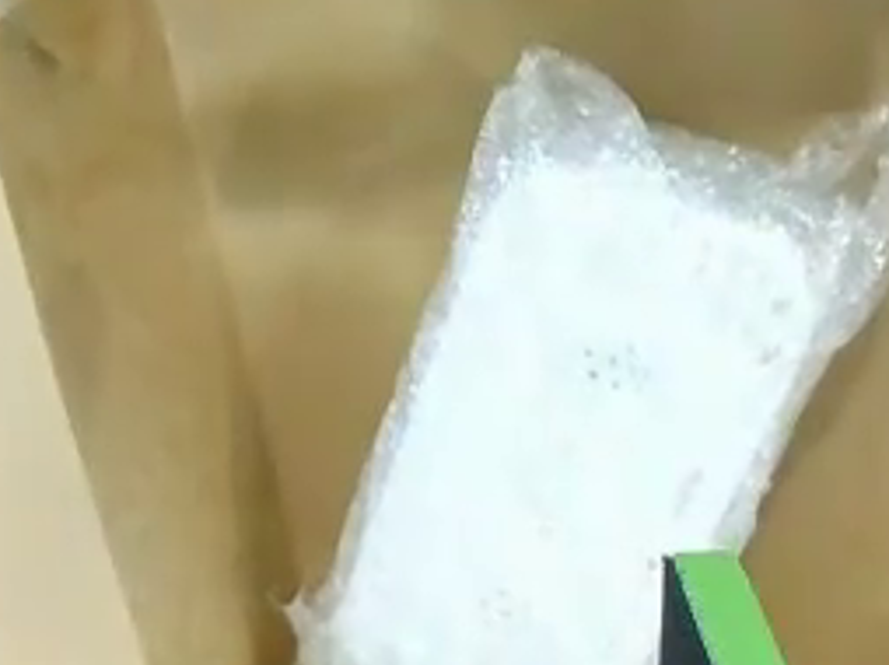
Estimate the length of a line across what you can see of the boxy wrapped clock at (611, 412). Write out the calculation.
True size: about 7.8 cm
Edges: (419, 336), (770, 476)
Size in the image = sqrt((770 - 419)^2 + (476 - 336)^2) = 378 px
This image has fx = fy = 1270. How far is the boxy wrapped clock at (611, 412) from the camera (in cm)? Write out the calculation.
Distance = focal length * true size / size in the image = 1270 * 7.8 / 378 = 26.2 cm
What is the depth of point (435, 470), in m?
0.262
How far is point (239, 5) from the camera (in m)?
0.304
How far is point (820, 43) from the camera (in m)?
0.265
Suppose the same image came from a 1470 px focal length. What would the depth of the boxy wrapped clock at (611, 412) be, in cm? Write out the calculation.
Distance = focal length * true size / size in the image = 1470 * 7.8 / 378 = 30.3 cm
